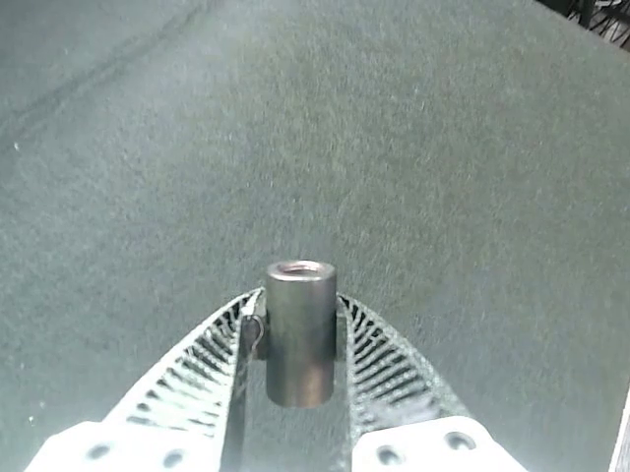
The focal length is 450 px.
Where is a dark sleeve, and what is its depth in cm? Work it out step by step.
Position in the image: (300, 339)
Edges: (268, 332), (336, 335)
Size in the image = √((336 - 268)² + (335 - 332)²) = 68 px
Physical size ≈ 1.8 cm
Depth = focal length · physical size / size in the image = 450 · 1.8 / 68 = 11.9 cm
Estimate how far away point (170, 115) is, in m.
0.24
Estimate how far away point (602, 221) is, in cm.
25.8
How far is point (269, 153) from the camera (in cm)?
23.6
